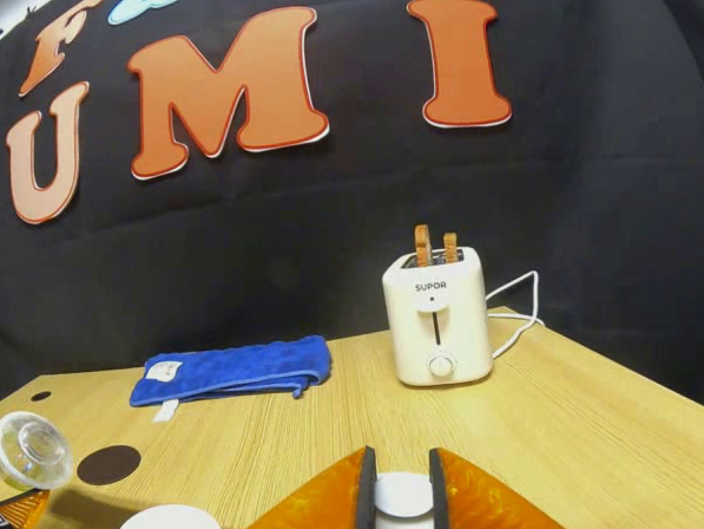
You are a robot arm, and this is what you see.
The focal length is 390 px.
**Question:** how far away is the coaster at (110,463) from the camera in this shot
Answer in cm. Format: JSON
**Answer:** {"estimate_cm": 32.2}

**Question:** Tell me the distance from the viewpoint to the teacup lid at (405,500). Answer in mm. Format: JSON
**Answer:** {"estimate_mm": 105}

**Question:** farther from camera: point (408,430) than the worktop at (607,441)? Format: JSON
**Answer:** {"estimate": true}

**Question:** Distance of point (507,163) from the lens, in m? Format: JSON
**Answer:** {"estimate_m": 0.599}

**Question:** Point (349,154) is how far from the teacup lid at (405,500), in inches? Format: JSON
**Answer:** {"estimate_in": 22.9}

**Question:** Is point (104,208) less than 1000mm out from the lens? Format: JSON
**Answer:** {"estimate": true}

